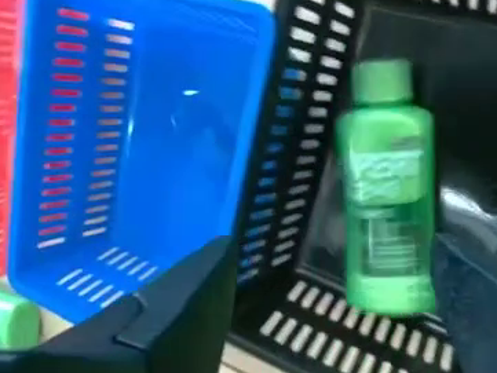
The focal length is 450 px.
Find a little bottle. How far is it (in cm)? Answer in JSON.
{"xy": [386, 186], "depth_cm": 17.0}
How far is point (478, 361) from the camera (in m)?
0.09
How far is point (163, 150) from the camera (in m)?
0.24
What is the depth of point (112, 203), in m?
0.26
